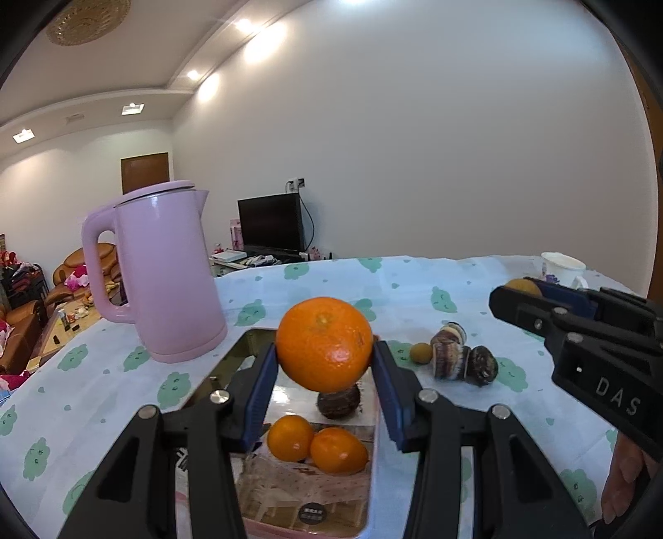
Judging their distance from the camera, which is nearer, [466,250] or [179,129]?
[466,250]

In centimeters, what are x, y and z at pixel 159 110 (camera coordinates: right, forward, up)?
(-262.6, 266.6, 274.7)

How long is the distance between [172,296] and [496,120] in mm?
1504

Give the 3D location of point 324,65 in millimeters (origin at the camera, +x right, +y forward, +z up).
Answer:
(-6, 1336, 1587)

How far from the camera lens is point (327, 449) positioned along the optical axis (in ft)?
0.468

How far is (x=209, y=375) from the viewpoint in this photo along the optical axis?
199 mm

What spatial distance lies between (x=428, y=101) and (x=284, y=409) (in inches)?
61.22

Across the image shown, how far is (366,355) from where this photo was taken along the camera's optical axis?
10.9 cm

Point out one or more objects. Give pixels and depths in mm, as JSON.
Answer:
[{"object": "small yellow fruit", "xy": [421, 353], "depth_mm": 261}, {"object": "open tin box", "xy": [257, 338], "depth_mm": 281}, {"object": "dark round fruit", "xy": [339, 401], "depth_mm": 193}, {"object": "pink kettle", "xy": [160, 274], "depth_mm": 261}]

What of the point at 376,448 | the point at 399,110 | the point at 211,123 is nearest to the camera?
the point at 376,448

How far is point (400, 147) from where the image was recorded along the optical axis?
127.6 cm

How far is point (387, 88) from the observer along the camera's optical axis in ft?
3.835

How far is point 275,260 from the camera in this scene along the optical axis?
75.58 inches

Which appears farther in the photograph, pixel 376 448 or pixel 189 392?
pixel 189 392

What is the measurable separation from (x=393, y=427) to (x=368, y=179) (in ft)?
5.211

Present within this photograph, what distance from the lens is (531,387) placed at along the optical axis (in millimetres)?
188

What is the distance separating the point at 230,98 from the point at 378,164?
1947 mm

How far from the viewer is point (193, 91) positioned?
2.476 m
